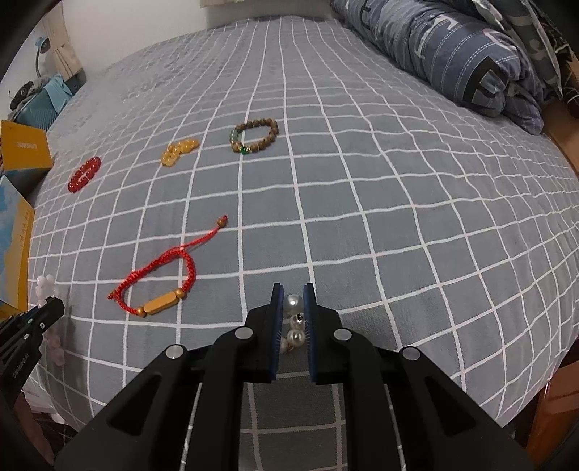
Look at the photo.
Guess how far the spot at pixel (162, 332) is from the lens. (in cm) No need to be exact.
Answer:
13 cm
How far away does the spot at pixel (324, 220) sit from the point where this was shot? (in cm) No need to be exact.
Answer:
17 cm
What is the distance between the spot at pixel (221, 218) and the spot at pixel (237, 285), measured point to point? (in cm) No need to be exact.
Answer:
6 cm
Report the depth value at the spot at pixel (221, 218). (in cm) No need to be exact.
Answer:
18 cm
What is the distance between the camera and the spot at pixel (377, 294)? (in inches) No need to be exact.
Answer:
6 in
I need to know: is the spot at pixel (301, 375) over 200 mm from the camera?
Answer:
no
